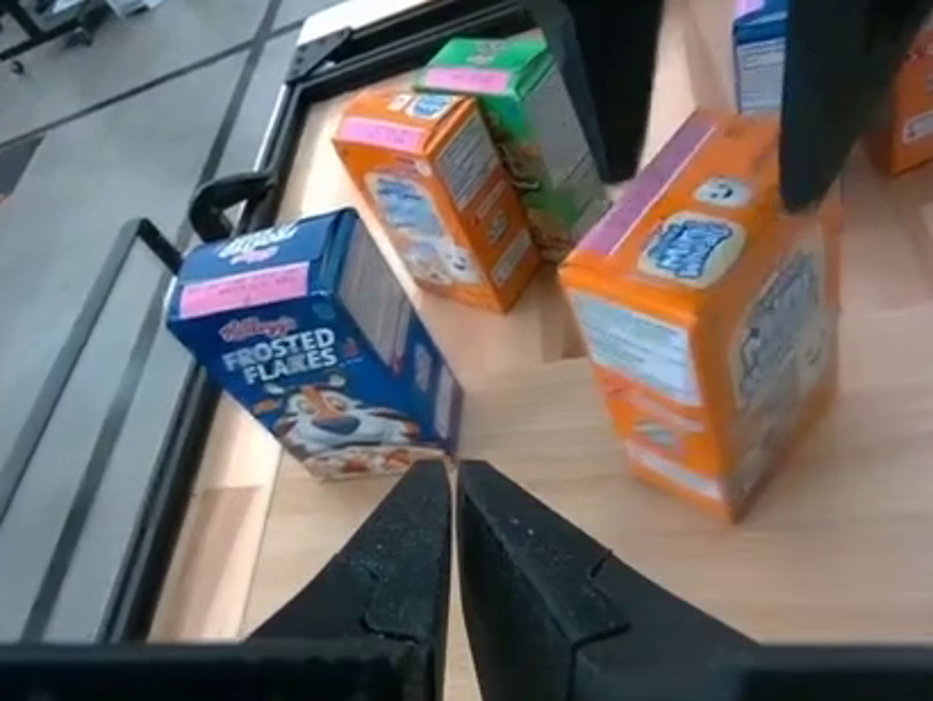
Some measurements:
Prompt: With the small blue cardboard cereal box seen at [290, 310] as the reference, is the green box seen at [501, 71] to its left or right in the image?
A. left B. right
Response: B

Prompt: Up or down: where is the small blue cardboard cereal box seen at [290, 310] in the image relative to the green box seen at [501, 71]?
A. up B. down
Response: B

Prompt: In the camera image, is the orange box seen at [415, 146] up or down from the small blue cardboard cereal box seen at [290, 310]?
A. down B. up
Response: B

